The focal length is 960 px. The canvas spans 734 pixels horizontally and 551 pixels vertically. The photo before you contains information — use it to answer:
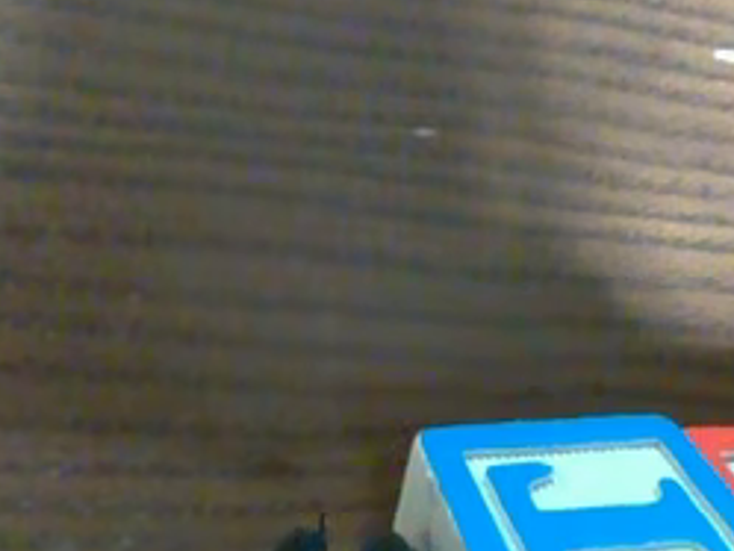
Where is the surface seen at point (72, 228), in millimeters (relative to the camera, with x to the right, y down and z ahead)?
(-31, -5, 98)

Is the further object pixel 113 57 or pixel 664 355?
pixel 664 355

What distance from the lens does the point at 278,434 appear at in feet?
0.35

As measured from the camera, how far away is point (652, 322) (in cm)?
12.2

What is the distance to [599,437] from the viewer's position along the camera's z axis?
0.10 meters

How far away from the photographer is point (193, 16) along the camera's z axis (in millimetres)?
101

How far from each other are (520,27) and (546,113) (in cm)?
1.1

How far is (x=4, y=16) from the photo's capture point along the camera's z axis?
0.312ft

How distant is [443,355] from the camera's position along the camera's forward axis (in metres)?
0.11

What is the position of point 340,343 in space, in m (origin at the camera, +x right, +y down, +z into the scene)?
(-0.003, 0.008, 0.109)

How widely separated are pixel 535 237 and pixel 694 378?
3.0cm

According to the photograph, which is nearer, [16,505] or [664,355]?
[16,505]

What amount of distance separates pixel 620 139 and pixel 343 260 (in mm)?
39

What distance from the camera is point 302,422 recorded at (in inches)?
4.24

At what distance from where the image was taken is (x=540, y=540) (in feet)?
0.28

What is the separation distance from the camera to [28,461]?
0.10 m

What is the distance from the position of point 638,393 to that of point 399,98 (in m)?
0.05

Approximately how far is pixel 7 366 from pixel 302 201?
0.04 meters

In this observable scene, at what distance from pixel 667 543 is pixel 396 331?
37mm

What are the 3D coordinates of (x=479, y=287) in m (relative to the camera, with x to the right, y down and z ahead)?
(0.013, 0.001, 0.114)

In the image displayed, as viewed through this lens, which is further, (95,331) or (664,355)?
(664,355)
